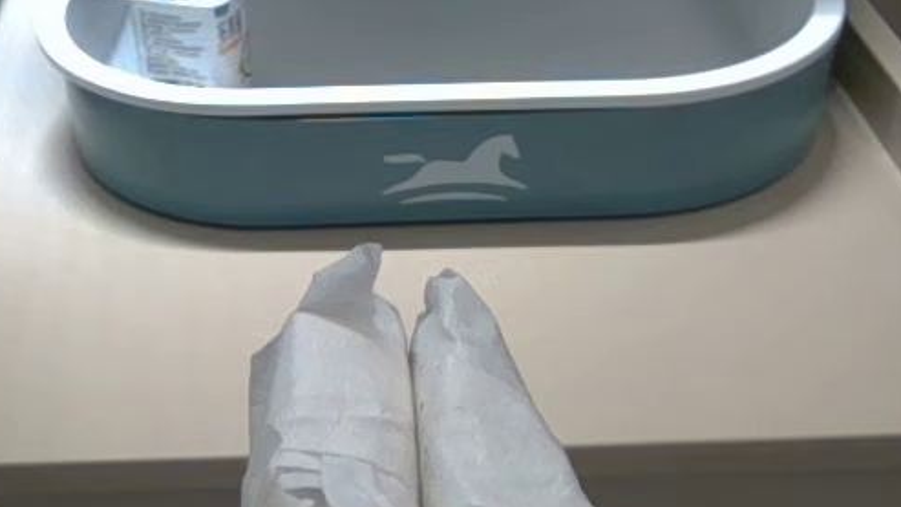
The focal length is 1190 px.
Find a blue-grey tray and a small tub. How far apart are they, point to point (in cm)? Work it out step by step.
Blue-grey tray: at (443, 154), depth ≈ 47.0 cm
Small tub: at (187, 19), depth ≈ 51.4 cm
Gap across the image ≈ 12.6 cm
Depth gap = 51.4 − 47.0 = 4.4 cm
Straight-line distance = √(gap across the image² + depth gap²) = √(12.6² + 4.4²) = 13.3 cm
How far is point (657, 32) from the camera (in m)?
0.603
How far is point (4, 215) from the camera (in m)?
0.514
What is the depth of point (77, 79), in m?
0.488
